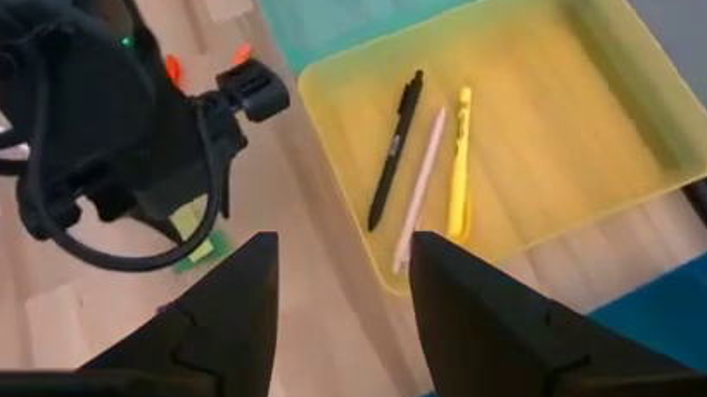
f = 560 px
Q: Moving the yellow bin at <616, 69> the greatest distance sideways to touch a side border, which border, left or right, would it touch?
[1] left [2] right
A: 1
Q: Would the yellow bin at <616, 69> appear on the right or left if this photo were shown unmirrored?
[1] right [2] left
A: 1
